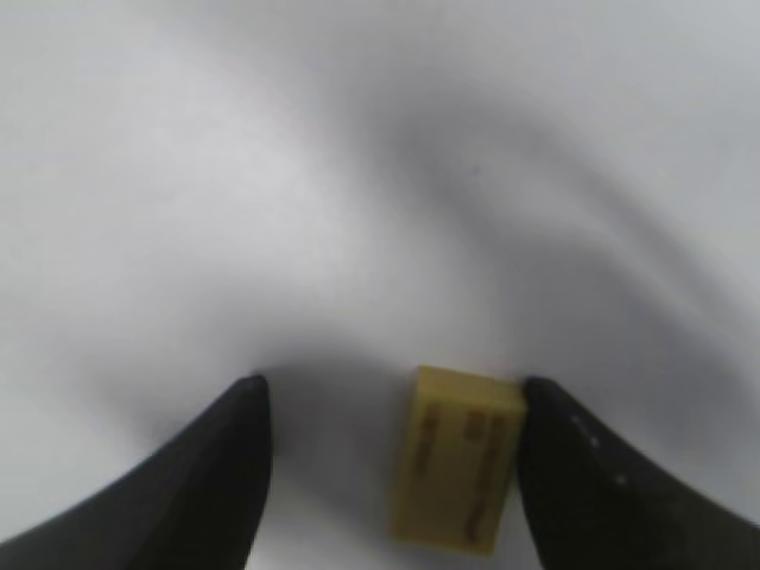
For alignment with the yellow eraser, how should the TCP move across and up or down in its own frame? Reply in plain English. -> Lining the jaws up with the yellow eraser requires a translation of 13 mm right and 3 mm down.
